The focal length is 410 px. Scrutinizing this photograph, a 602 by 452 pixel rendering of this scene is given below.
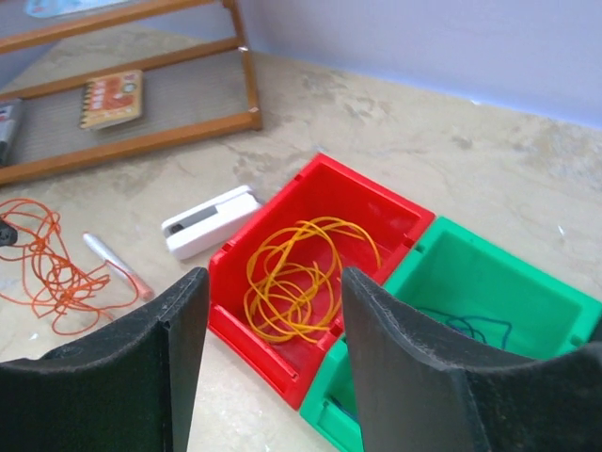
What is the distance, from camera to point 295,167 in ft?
1.560

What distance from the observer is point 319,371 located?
0.282m

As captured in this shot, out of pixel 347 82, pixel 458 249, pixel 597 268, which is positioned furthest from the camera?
pixel 347 82

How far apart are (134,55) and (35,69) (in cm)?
18.2

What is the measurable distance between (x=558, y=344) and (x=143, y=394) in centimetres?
28.8

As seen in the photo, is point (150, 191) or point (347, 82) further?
point (347, 82)

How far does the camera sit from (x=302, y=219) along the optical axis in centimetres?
38.3

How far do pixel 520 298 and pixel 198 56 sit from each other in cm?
51.7

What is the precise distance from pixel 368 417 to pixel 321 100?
476mm

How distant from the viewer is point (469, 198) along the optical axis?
424mm

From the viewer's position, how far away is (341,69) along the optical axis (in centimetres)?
56.1

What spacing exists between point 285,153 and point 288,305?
19.7 centimetres

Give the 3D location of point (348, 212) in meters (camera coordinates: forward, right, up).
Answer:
(0.376, 0.042, 0.012)

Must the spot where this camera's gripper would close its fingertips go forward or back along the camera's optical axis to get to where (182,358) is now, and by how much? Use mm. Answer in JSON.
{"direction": "back", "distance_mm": 44}

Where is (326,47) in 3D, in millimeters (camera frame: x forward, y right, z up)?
(559, 34, 241)

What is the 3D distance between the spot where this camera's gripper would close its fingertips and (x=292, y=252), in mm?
245

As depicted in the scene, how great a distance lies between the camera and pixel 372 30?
506 mm

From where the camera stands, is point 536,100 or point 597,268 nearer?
point 597,268

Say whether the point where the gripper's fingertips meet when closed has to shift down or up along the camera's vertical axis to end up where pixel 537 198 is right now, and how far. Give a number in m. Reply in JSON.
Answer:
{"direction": "up", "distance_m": 0.045}

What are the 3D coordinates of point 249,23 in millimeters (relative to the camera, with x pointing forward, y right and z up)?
(590, -75, 293)

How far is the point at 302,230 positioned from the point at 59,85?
0.487 meters

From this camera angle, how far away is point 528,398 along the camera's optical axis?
0.045 metres

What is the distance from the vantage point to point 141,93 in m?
0.555

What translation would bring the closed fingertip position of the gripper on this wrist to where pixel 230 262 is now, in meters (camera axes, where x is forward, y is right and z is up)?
(0.188, -0.049, -0.012)

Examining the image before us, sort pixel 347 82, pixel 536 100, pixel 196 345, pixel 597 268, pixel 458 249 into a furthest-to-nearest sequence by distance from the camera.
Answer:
pixel 347 82
pixel 536 100
pixel 597 268
pixel 458 249
pixel 196 345

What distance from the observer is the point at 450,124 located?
1.581 feet

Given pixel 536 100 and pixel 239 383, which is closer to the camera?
pixel 239 383
